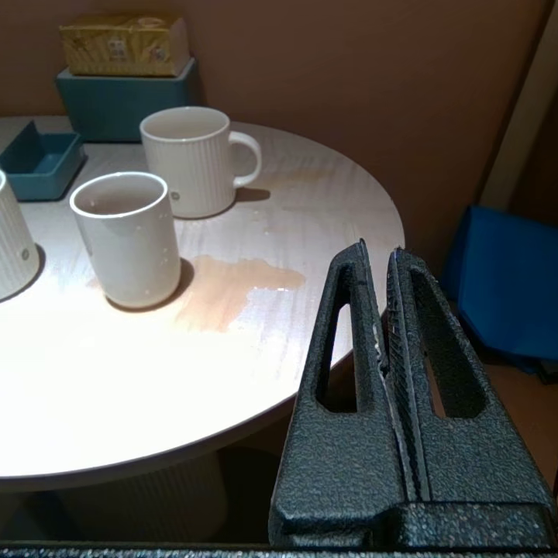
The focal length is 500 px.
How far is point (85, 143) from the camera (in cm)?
70.5
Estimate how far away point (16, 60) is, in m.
0.722
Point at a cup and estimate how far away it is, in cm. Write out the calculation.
Location: (127, 258)
Edges: (114, 174), (139, 308)
Span in pixels = sqrt((139 - 114)^2 + (308 - 174)^2) = 136 px
Actual span: about 11.6 cm
Distance = focal length * actual span / span in pixels = 500 * 11.6 / 136 = 42.6 cm
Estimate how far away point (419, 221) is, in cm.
97.7
